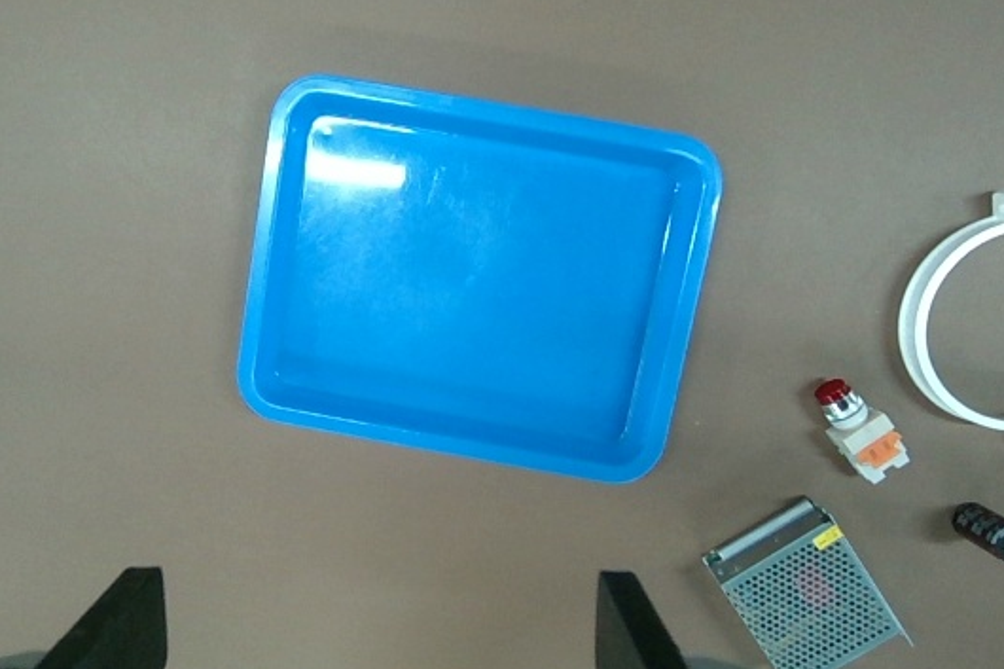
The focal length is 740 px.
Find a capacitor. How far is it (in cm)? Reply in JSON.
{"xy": [999, 535], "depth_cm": 54.0}
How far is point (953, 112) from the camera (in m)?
0.540
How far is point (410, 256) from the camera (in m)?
0.575
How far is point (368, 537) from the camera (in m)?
0.609
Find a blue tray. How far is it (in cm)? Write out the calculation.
Location: (478, 277)
Endpoints: (255, 237), (691, 317)
Apparent span = sqrt((691 - 255)^2 + (317 - 237)^2) = 443 px
True span: about 33.0 cm
Distance = focal length * true span / apparent span = 740 * 33.0 / 443 = 55.1 cm
